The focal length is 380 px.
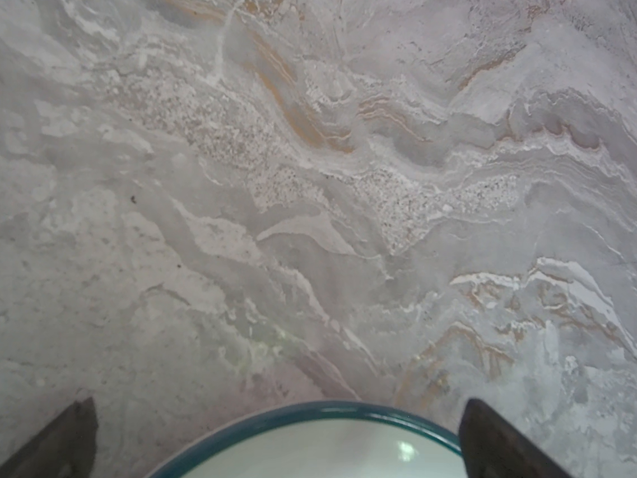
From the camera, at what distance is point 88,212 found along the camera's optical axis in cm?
10.2

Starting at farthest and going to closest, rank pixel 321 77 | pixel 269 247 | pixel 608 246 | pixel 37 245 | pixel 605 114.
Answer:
1. pixel 605 114
2. pixel 608 246
3. pixel 321 77
4. pixel 269 247
5. pixel 37 245

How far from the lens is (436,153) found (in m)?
0.175

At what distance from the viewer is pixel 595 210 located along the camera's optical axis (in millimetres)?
228

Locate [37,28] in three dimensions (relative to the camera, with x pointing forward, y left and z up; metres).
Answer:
(0.100, 0.085, 0.059)

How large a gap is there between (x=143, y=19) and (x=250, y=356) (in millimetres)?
110

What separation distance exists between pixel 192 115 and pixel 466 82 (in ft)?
0.461

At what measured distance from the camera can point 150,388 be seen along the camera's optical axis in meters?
0.105

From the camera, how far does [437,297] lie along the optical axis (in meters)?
0.163

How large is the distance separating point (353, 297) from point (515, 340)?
8.5 centimetres

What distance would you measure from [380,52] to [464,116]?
52 mm

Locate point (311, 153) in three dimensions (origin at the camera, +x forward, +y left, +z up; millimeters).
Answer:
(142, 3, 31)

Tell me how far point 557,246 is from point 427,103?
97 mm

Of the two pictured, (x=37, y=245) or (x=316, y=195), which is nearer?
(x=37, y=245)

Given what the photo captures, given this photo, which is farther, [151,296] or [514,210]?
[514,210]

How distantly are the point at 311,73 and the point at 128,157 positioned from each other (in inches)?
3.05

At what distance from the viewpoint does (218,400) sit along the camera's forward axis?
0.114 meters

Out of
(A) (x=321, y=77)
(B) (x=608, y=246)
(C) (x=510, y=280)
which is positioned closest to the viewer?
(A) (x=321, y=77)

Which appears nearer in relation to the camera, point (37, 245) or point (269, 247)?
point (37, 245)

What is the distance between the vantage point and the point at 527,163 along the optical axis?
0.674 feet

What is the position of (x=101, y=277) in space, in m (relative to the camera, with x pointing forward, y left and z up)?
(0.102, 0.062, -0.010)

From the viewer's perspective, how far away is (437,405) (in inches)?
6.06

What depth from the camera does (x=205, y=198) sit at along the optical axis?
0.120 metres
